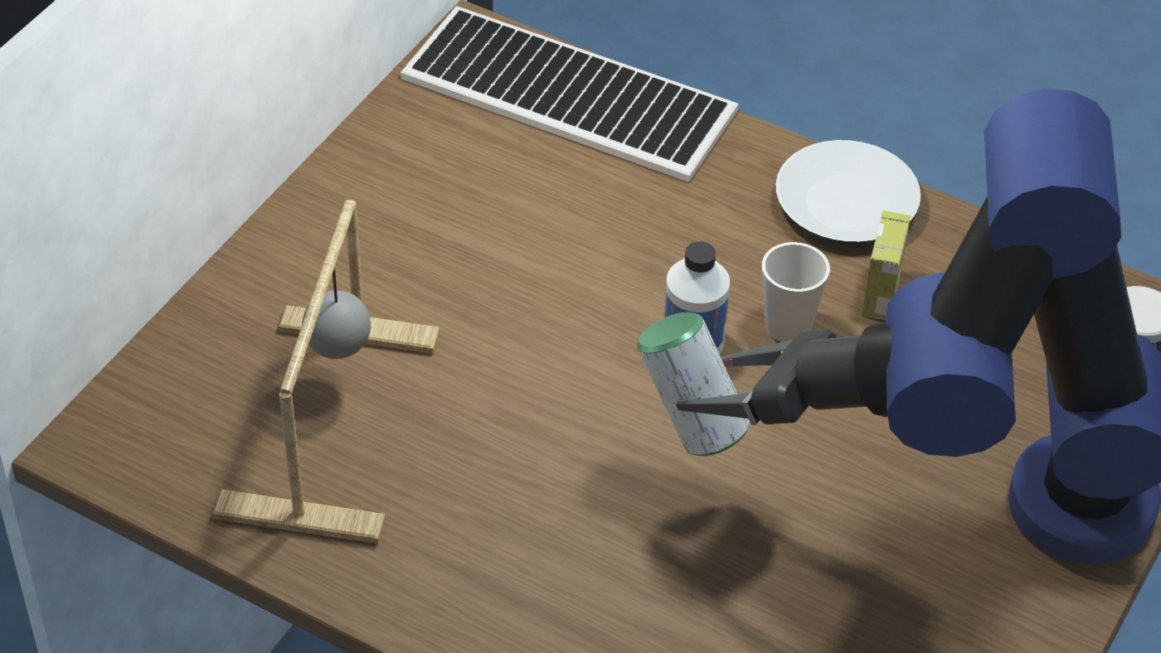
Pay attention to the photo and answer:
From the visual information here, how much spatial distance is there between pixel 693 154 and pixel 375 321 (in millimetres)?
415

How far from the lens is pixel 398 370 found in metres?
2.389

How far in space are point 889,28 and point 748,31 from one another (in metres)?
0.231

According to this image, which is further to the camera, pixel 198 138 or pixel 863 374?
pixel 198 138

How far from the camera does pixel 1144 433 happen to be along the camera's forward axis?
6.930 feet

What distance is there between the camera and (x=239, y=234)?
2512 millimetres

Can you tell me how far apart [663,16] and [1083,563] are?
6.042 feet

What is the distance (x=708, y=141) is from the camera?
2603 mm

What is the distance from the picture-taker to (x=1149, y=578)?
10.318ft

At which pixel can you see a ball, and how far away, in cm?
(340,326), 227.7 cm

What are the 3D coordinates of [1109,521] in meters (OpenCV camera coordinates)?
(0.496, 0.183, 2.232)

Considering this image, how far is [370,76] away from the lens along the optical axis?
265.0cm

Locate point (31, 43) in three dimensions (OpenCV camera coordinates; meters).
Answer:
(-0.476, -0.245, 2.058)

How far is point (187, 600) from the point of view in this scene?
2766 mm

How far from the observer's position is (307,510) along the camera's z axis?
2.252 meters

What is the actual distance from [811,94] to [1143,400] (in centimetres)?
170.3

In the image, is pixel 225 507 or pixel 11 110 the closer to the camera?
pixel 11 110

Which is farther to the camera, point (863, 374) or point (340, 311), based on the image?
point (340, 311)

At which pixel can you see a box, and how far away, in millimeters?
(886, 263), 2386 millimeters
